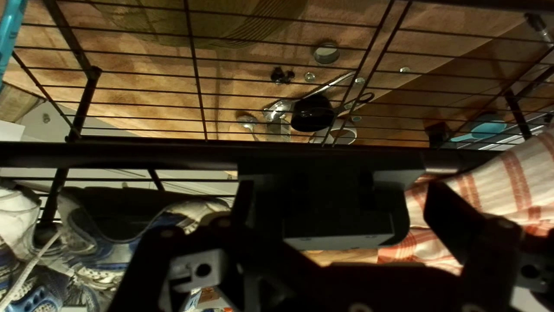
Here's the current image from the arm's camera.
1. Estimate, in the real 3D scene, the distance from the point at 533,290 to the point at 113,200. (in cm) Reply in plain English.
The straight-line distance between the point at 533,290 and the point at 113,200 is 18.0 cm.
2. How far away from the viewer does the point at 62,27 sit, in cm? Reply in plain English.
The range from the camera to the point at 62,27 is 44.7 cm.
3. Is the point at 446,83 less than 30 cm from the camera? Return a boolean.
False
